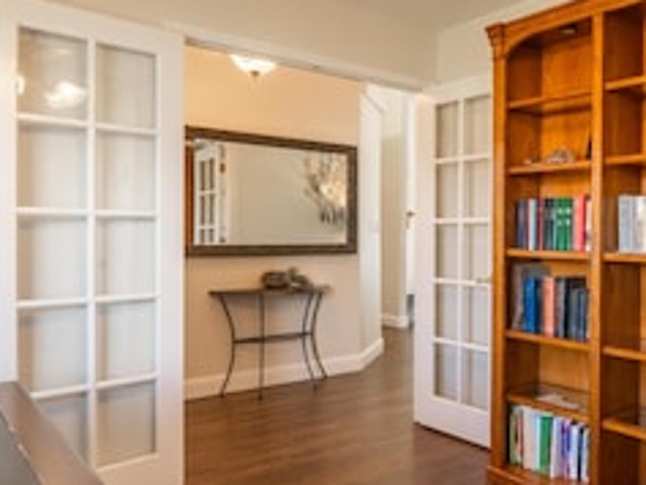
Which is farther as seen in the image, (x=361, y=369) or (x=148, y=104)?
(x=361, y=369)

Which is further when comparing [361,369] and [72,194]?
[361,369]

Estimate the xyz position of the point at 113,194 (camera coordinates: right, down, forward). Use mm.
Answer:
(-800, -201, 3089)

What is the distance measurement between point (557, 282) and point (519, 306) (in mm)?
282

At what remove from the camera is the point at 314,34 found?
3517mm

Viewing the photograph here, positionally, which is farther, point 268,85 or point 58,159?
point 268,85

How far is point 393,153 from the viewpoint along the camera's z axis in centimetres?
784

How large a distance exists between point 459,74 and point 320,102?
6.41 ft

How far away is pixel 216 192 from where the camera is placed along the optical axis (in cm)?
521

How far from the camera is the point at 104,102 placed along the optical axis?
306 cm

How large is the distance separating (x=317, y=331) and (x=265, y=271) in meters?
0.67

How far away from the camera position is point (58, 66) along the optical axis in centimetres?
299

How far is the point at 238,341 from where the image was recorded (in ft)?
17.0

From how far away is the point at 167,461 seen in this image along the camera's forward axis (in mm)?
3119

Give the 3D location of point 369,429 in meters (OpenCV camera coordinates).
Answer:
(0.34, 1.14, 3.97)

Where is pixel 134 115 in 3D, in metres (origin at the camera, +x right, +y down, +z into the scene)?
(-0.72, -0.54, 3.09)

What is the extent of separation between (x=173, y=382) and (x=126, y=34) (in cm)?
150

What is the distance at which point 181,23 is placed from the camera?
3.23 meters

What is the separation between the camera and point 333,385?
5.22 meters

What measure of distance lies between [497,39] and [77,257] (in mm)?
2038

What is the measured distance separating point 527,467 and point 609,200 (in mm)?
1325
